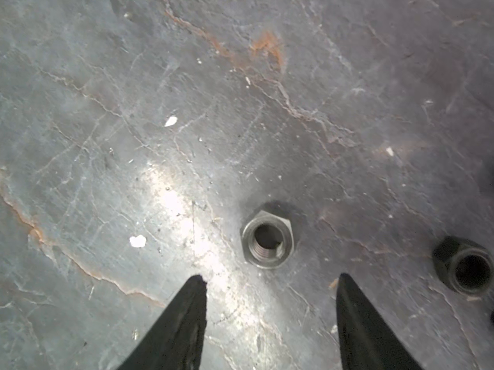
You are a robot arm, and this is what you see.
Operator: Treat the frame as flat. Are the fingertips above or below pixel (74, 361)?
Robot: The fingertips appear above pixel (74, 361) in the frame.
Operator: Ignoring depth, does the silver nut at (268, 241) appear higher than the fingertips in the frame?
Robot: Yep.
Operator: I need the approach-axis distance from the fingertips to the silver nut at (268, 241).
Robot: Roughly 3.2cm ahead of the tips.
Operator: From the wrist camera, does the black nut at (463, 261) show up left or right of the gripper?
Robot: That's right.
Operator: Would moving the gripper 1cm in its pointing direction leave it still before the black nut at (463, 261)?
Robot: yep
